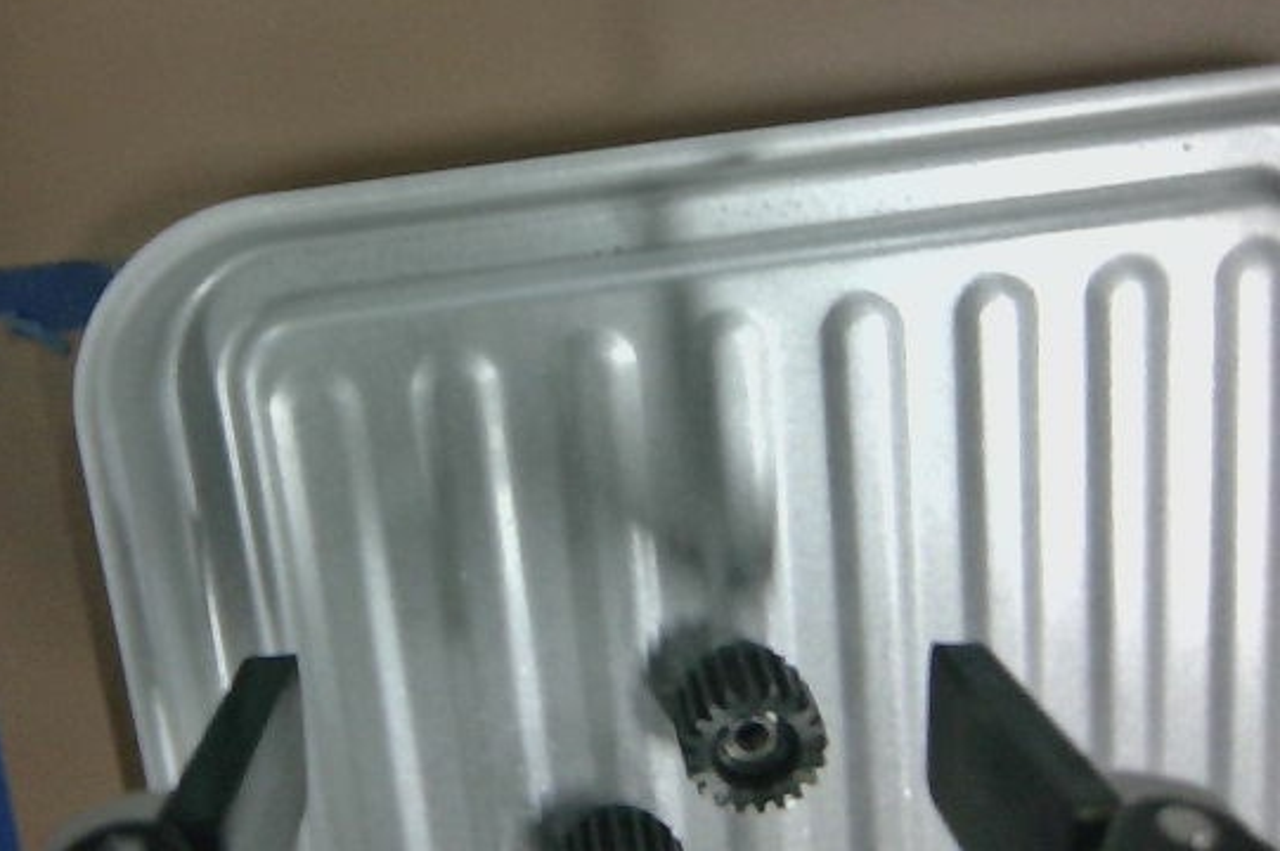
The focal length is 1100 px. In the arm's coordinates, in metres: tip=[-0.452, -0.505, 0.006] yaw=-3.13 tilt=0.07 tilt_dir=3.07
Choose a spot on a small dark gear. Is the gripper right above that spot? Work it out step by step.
Small dark gear: pixel (746, 715)
Going straight down, the gripper lands at: (598, 644)
Gap right in the picture ≈ 0.021 m
Gap up in the picture ≈ -0.008 m
Picture right, in the arm's axes = (cos(yaw), sin(yaw)) = (cos(-3.13), sin(-3.13)) = (-1.000, -0.012)
Picture up, in the arm's axes = (-sin(yaw), cos(yaw)) = (0.012, -1.000)
Move = gap right × picture right + gap up × picture up = 0.021 × (-1.000, -0.012) + (-0.008) × (0.012, -1.000) = (-0.021, 0.008) m
Target = tip + move = (-0.452, -0.505) + (-0.021, 0.008) = (-0.473, -0.497) m
Distance to move = √((-0.021)² + 0.008²) = 0.022 m
Lined up (within 0.02 m)? 0.022 ≥ 0.02, so no
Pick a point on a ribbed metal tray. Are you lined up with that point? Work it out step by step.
Ribbed metal tray: pixel (857, 391)
Going straight down, the gripper lands at: (598, 644)
Gap right in the picture ≈ 0.040 m
Gap up in the picture ≈ 0.039 m
Picture right, in the arm's axes = (cos(yaw), sin(yaw)) = (cos(-3.13), sin(-3.13)) = (-1.000, -0.012)
Picture up, in the arm's axes = (-sin(yaw), cos(yaw)) = (0.012, -1.000)
Move = gap right × picture right + gap up × picture up = 0.040 × (-1.000, -0.012) + 0.039 × (0.012, -1.000) = (-0.040, -0.039) m
Target = tip + move = (-0.452, -0.505) + (-0.040, -0.039) = (-0.492, -0.544) m
Distance to move = √((-0.040)² + (-0.039)²) = 0.056 m
Lined up (within 0.02 m)? 0.056 ≥ 0.02, so no
